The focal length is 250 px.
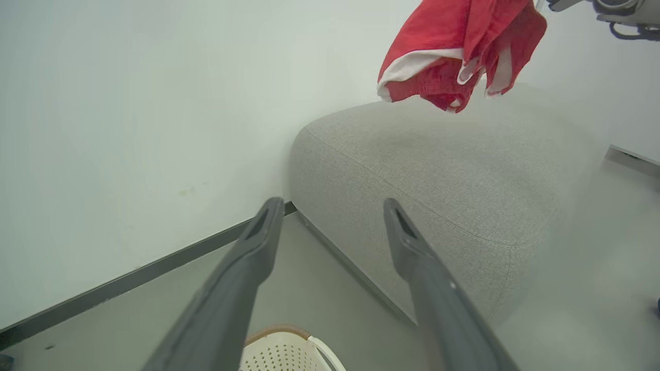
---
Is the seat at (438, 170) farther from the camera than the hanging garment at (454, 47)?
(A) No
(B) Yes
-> (B) Yes
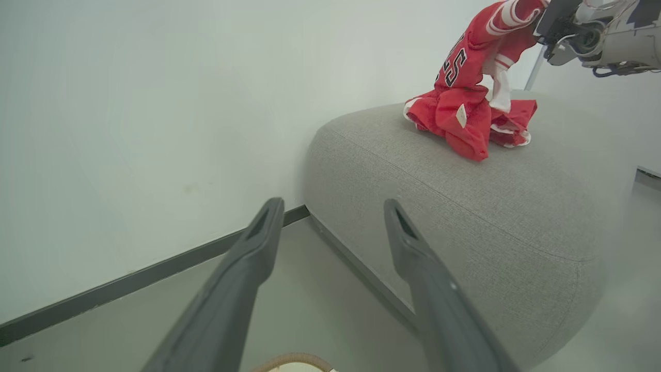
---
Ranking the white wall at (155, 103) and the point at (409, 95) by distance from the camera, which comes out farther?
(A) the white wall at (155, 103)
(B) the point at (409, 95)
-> (B) the point at (409, 95)
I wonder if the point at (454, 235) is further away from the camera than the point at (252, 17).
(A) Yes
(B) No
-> (B) No
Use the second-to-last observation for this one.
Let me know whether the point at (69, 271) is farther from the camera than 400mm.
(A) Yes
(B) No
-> (A) Yes
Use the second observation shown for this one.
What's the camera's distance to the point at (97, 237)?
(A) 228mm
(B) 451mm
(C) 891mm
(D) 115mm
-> (B) 451mm
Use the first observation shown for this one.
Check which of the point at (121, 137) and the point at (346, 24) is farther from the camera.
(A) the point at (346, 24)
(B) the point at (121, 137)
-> (A) the point at (346, 24)
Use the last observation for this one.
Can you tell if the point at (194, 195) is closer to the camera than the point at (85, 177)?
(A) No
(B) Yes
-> (A) No
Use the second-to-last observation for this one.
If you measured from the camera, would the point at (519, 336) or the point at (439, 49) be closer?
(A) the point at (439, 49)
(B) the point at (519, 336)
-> (A) the point at (439, 49)
